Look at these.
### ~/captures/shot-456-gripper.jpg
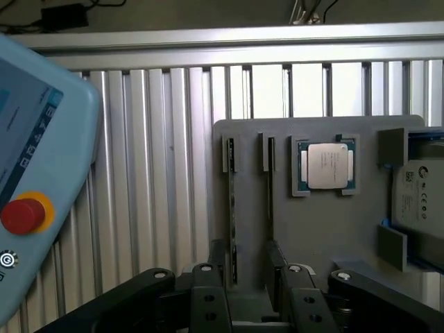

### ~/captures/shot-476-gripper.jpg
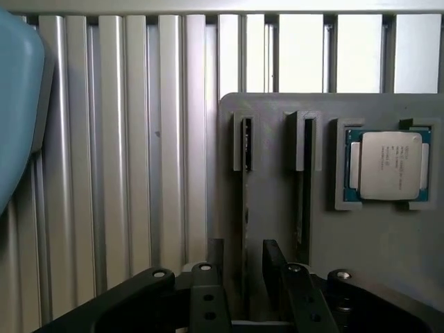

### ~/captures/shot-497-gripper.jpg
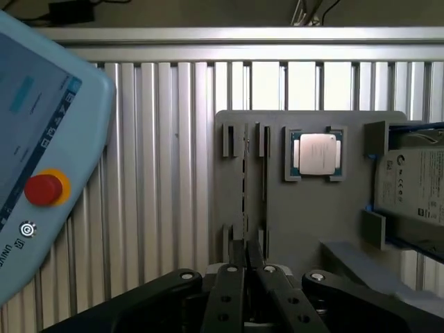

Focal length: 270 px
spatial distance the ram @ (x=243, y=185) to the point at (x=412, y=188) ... 0.155 m
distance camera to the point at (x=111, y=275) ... 0.309 m
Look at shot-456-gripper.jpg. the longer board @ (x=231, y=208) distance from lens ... 0.253 m
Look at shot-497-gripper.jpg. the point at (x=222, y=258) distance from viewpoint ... 0.306 m
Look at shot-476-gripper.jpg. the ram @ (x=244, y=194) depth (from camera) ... 0.163 m
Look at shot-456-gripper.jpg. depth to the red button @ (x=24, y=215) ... 0.221 m
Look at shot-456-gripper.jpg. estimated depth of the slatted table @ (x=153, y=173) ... 0.278 m
